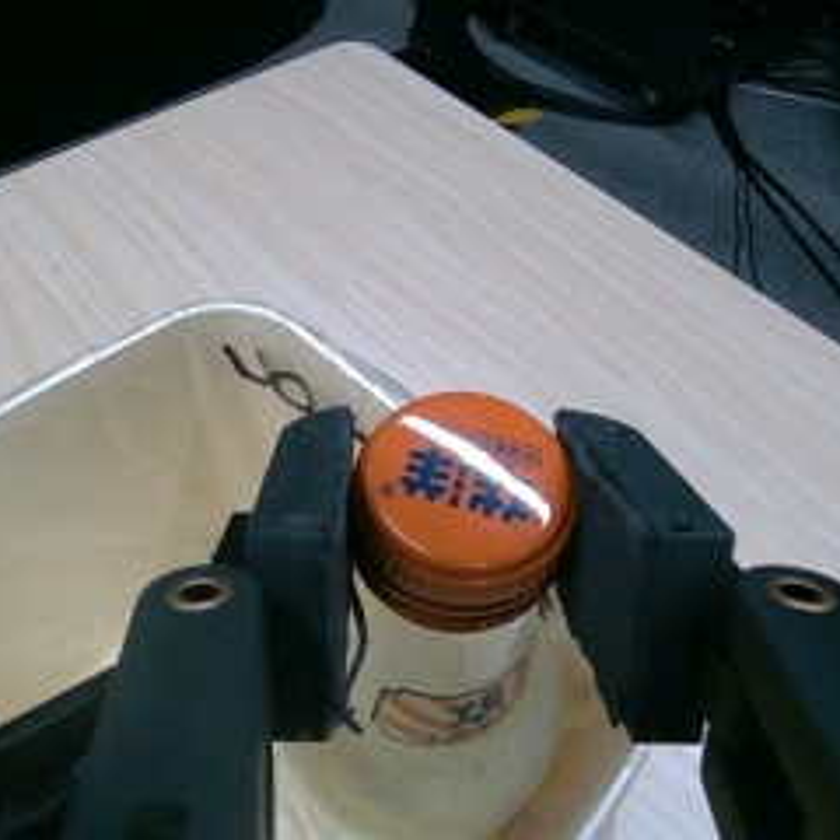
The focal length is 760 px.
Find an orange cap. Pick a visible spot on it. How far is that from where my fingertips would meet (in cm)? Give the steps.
Where the fingertips would meet: pixel (447, 463), depth: about 11.2 cm
Orange cap: pixel (463, 530), depth: about 8.6 cm
Ahead = object depth - fingertip depth = 8.6 - 11.2 = -2.6 cm
Right of the fingertips: about 0.0 cm
Down from the fingertips: about 0.6 cm
Straight-line distance = sqrt(ahead^2 + right^2 + down^2) = sqrt((-2.6)^2 + 0.0^2 + 0.6^2) = 2.7 cm
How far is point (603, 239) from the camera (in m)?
0.454
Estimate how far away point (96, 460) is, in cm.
21.7
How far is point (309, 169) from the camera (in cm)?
47.3
